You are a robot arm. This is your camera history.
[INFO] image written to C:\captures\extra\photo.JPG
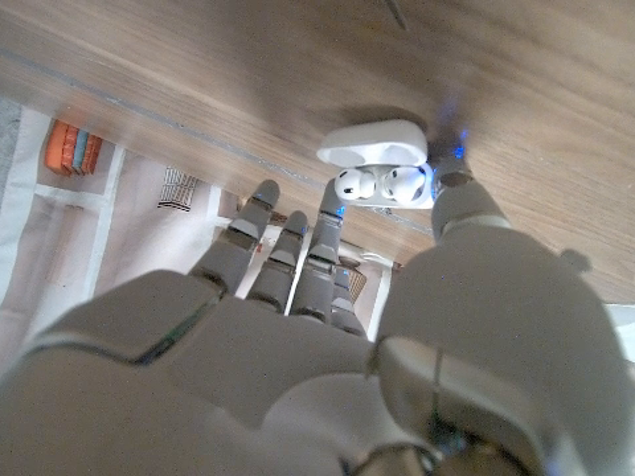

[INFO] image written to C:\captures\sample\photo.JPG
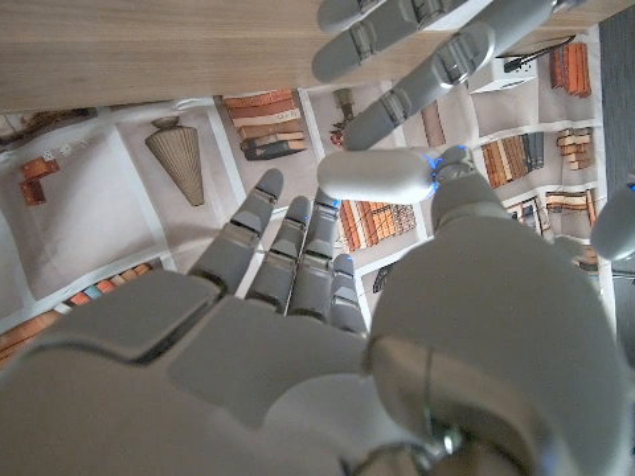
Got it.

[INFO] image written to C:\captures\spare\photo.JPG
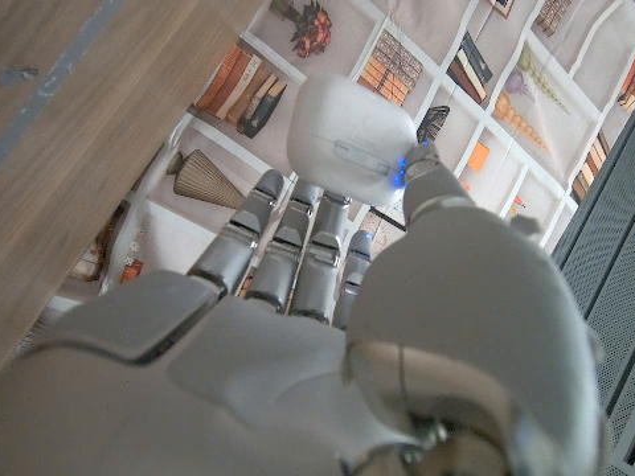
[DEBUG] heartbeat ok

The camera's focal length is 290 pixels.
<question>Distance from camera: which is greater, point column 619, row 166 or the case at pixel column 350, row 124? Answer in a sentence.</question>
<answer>Of point column 619, row 166 and the case at pixel column 350, row 124, the one sitting further away is point column 619, row 166.</answer>
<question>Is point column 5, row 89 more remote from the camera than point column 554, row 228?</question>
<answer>No.</answer>
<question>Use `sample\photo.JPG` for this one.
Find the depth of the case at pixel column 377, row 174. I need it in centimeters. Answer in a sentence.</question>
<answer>Seen from the camera, the case at pixel column 377, row 174 lies at a depth of 12.9 cm.</answer>
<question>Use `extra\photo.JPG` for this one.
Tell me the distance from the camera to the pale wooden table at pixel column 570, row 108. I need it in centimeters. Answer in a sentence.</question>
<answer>The distance from the camera to the pale wooden table at pixel column 570, row 108 is 8.8 cm.</answer>
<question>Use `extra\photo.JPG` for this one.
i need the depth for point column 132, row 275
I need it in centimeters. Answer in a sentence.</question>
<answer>From where the picture was taken, point column 132, row 275 is about 54.8 cm away.</answer>
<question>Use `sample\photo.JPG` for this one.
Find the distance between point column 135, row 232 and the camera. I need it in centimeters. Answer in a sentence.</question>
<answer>Point column 135, row 232 has a depth from the camera of 51.0 cm.</answer>
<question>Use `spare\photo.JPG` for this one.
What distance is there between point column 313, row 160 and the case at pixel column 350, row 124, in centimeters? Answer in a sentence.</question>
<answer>A straight line from point column 313, row 160 to the case at pixel column 350, row 124 would be 2.1 cm long.</answer>
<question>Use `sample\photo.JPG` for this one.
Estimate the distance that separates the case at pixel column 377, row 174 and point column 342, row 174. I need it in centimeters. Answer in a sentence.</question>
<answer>The case at pixel column 377, row 174 and point column 342, row 174 are 1.7 cm apart.</answer>
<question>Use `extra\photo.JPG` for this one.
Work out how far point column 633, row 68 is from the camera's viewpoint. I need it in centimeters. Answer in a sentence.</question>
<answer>The camera sees point column 633, row 68 at a depth of 7.0 cm.</answer>
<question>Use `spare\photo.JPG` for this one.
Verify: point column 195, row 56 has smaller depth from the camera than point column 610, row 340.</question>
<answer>Yes.</answer>
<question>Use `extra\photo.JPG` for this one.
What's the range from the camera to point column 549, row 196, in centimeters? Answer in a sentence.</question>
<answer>The depth of point column 549, row 196 is 13.6 cm.</answer>
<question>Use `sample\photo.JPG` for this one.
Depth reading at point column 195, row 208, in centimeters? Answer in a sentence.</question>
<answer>From the lens, point column 195, row 208 is about 53.3 cm away.</answer>
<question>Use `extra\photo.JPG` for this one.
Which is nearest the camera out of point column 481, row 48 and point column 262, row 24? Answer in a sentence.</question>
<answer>Looking at point column 481, row 48 and point column 262, row 24, the camera sits closer to point column 481, row 48.</answer>
